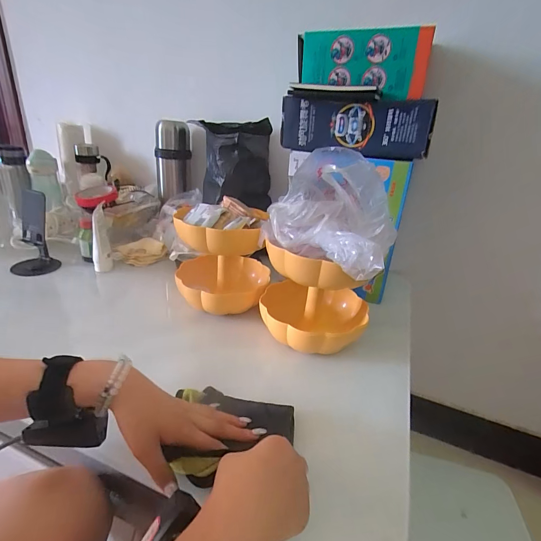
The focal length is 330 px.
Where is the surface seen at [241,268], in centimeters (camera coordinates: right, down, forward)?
(-6.1, -0.4, 70.3)

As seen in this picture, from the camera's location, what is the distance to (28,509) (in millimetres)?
302

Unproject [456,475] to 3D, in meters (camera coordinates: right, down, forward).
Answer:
(0.470, 0.518, 0.832)

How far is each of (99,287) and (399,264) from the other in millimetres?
752

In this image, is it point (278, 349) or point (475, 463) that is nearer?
point (278, 349)

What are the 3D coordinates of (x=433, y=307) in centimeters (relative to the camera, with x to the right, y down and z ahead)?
(43.3, 9.7, 87.6)

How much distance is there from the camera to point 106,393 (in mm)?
301

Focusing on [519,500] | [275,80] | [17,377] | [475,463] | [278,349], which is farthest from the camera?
[275,80]

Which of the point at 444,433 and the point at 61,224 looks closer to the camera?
the point at 61,224

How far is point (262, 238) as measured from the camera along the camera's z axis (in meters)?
0.529

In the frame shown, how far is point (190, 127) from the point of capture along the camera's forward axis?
33.53 inches

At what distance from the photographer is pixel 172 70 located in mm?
728

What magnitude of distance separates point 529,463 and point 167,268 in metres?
1.046

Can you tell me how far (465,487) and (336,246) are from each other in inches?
30.97

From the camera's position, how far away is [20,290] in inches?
31.47

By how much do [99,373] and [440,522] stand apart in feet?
2.775

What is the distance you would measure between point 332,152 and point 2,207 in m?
0.871

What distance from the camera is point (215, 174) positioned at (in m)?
0.766

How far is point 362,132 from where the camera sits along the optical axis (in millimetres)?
583

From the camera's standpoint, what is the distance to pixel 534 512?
76.4 cm

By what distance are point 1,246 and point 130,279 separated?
0.299 meters

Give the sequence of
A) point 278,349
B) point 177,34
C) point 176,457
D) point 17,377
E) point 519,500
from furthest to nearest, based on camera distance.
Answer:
point 519,500 → point 177,34 → point 278,349 → point 176,457 → point 17,377

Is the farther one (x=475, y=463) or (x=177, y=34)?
(x=475, y=463)
